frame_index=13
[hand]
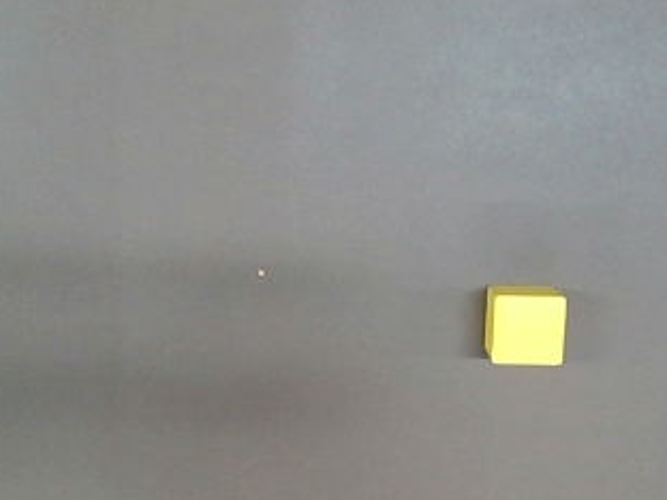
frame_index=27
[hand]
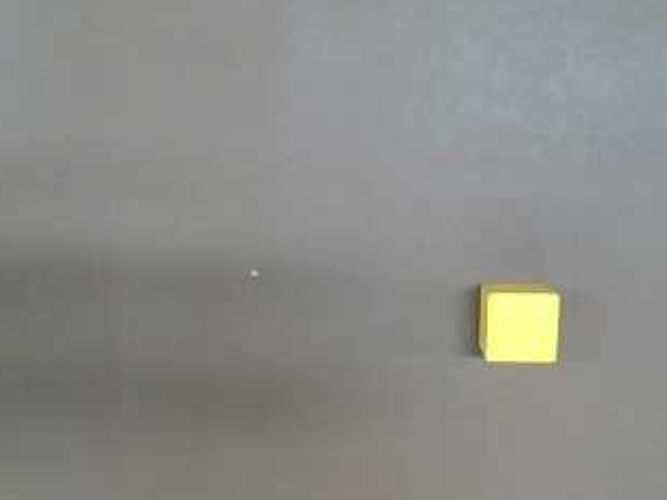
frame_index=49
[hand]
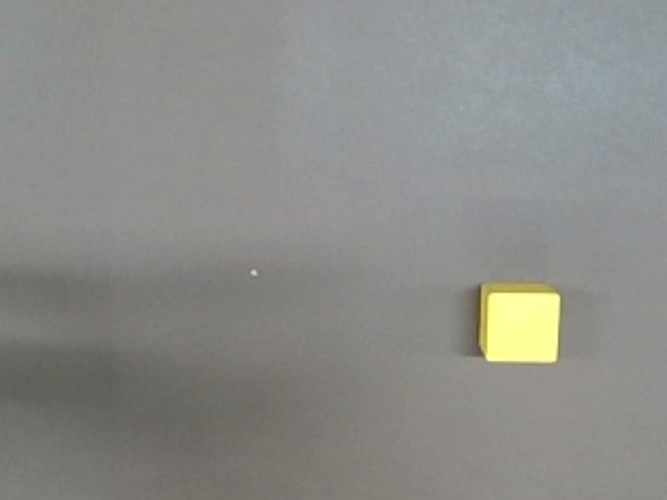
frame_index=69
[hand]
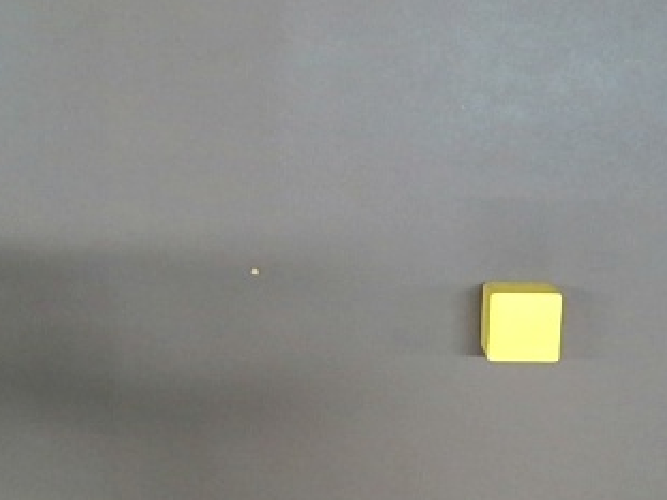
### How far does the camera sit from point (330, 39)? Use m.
about 0.596 metres

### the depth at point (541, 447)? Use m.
about 0.623 metres

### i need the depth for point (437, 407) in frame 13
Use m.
about 0.630 metres

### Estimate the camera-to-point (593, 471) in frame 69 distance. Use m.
about 0.622 metres

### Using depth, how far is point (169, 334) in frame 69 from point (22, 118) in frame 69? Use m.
about 0.191 metres

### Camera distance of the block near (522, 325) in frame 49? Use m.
about 0.566 metres

